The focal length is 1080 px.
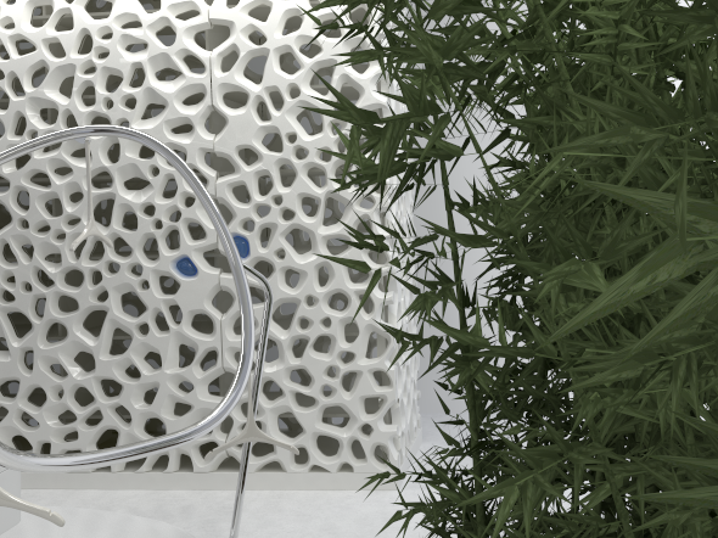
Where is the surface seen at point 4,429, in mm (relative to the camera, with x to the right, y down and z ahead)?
(-2108, 953, 6515)

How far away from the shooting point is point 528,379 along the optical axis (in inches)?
126

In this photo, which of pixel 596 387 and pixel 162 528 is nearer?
pixel 596 387

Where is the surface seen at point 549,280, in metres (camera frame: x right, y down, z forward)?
(0.20, 0.01, 1.11)

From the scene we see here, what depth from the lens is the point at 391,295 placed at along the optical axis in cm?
608

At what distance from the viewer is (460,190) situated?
8231mm

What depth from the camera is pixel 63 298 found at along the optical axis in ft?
22.1

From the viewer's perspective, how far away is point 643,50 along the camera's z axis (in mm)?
2168

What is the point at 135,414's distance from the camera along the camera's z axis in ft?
20.9

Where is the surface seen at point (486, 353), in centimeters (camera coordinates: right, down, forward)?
(16, 11, 135)

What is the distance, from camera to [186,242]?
6.25 meters

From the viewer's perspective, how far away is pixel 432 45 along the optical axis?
136cm

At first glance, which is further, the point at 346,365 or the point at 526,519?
the point at 346,365

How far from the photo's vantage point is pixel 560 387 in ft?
11.4

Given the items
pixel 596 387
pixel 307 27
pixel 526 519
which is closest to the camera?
pixel 526 519

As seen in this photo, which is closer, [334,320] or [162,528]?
[162,528]

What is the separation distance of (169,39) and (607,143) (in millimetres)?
8040

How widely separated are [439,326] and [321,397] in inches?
191

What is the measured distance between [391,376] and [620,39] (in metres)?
4.57

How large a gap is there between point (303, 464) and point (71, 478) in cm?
140

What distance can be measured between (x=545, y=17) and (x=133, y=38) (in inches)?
180

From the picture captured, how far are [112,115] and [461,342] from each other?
17.0 feet

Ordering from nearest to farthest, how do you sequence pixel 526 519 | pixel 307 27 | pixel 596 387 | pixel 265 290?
1. pixel 526 519
2. pixel 596 387
3. pixel 265 290
4. pixel 307 27
